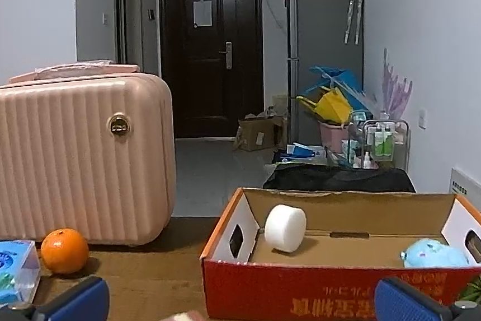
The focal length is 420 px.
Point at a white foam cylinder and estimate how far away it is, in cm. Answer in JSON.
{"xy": [285, 229], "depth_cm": 54.0}
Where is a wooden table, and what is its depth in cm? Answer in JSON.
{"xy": [145, 279], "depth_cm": 49.9}
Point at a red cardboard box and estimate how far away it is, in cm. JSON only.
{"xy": [358, 299], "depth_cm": 38.6}
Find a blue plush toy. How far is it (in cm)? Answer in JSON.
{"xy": [433, 254], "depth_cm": 45.7}
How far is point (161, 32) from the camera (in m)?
4.650
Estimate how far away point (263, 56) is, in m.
4.716
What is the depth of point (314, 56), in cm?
298.8
